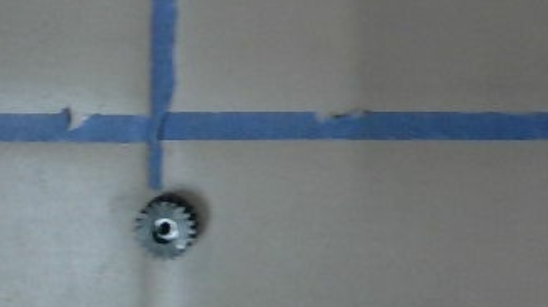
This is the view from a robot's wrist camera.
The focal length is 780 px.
What's the actual width across the gear at <166, 226>? Tell me briefly.
About 2.3 centimeters, judging by the image.
